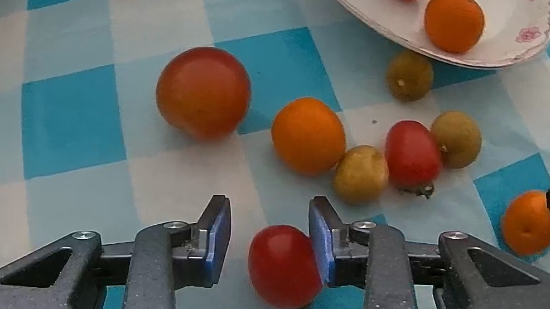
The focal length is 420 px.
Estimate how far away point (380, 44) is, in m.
0.24
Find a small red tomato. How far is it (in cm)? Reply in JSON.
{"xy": [284, 267], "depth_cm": 14.4}
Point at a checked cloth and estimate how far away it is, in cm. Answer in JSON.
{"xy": [78, 91], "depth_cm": 20.8}
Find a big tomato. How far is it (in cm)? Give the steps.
Pixel: (203, 91)
Edges: (164, 68), (245, 115)
Apparent size = √((245 − 164)² + (115 − 68)²) = 94 px
Real size ≈ 4.2 cm
Depth = focal length × real size / apparent size = 420 × 4.2 / 94 = 18.8 cm
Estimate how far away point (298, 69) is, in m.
0.23
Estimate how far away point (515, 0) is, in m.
0.25
